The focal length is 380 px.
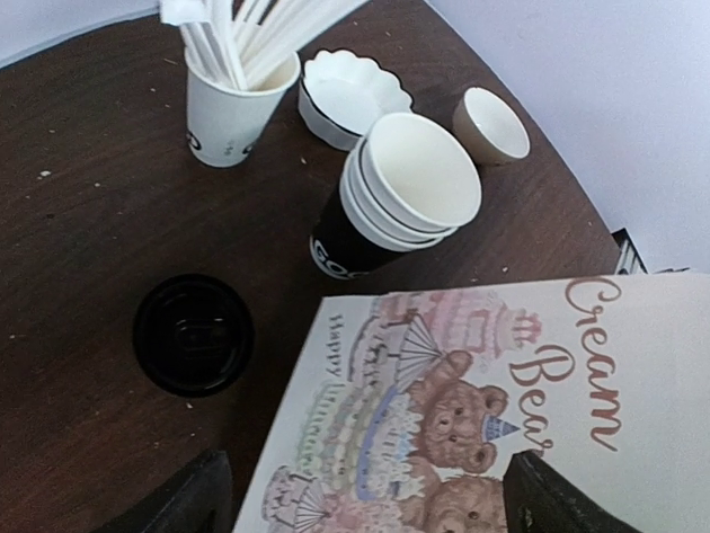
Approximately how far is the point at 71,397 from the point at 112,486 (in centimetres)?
7.0

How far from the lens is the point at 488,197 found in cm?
48.5

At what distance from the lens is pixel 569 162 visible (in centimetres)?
69.9

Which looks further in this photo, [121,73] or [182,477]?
[121,73]

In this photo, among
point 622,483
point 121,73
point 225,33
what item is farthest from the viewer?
point 121,73

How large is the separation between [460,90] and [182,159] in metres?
0.453

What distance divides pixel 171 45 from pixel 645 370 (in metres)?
0.504

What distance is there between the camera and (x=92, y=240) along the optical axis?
25.6 cm

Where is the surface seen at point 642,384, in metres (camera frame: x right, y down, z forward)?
(0.120, 0.049, 0.122)

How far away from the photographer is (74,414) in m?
0.208

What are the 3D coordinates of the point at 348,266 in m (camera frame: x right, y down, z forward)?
(-0.005, 0.000, 0.307)

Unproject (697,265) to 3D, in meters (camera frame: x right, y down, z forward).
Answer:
(0.726, -0.010, 0.579)

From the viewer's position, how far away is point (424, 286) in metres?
0.382

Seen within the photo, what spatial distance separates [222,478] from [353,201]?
0.184 metres

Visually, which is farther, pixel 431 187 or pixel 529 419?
pixel 431 187

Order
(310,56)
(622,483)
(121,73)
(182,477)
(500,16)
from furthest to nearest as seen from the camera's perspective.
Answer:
(500,16), (310,56), (121,73), (622,483), (182,477)

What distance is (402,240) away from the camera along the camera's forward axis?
247 mm

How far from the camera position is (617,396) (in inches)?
5.00

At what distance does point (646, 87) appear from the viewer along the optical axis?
505mm

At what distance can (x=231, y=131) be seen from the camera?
10.95 inches

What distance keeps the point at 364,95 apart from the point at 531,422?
0.409 m

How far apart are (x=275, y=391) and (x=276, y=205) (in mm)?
165
